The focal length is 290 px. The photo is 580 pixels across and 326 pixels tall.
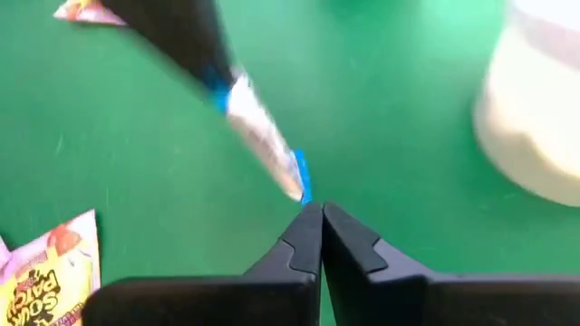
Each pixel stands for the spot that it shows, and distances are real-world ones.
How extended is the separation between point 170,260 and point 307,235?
0.148m

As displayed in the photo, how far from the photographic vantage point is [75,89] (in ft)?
0.861

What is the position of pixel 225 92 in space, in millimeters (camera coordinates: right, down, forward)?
(-22, -23, 94)

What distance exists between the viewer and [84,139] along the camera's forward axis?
0.783 feet

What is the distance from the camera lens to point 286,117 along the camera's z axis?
8.48 inches

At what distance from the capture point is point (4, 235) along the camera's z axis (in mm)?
217

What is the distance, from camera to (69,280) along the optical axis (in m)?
0.185

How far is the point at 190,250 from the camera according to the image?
189 mm

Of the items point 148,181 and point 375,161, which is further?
point 148,181

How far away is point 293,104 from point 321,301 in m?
0.133

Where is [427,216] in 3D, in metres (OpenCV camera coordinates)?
(0.079, 0.032, 0.174)

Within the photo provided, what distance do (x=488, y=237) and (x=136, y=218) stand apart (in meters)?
0.223

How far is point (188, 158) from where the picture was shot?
216 mm

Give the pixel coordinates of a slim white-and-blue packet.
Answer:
[263, 136]

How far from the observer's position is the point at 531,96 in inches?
4.81

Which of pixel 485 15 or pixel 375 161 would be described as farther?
pixel 485 15

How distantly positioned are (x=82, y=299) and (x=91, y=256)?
0.086ft
